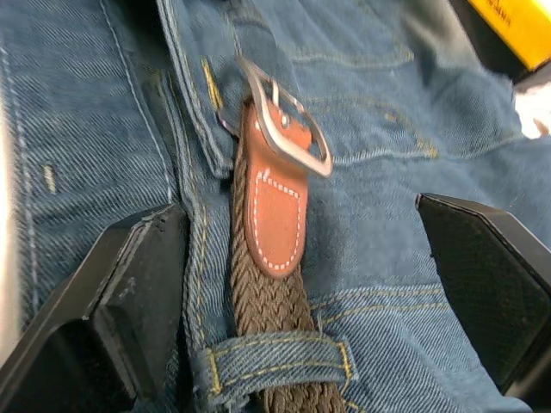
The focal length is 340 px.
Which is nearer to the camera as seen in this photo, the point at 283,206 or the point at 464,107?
the point at 283,206

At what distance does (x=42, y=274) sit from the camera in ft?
0.258

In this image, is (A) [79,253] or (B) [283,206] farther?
(B) [283,206]

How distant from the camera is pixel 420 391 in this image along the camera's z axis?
0.351 ft

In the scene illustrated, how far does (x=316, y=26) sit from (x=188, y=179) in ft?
0.558

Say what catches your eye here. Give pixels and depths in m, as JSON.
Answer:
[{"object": "buckle", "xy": [288, 129], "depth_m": 0.115}]

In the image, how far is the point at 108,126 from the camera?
0.106 meters

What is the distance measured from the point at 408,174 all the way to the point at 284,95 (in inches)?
3.56

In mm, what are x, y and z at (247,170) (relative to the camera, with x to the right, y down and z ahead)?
(-9, -9, 104)

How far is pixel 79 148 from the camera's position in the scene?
9.8 centimetres

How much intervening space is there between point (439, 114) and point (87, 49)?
0.225 metres

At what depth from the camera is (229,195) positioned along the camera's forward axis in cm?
10.4

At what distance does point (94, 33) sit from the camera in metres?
0.122

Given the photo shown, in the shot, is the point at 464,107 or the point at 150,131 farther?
the point at 464,107

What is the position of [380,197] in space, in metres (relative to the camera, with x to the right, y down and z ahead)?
(0.047, -0.002, 0.157)

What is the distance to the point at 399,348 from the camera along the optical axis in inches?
4.43

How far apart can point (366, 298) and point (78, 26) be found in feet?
0.456

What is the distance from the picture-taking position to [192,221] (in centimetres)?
9.6
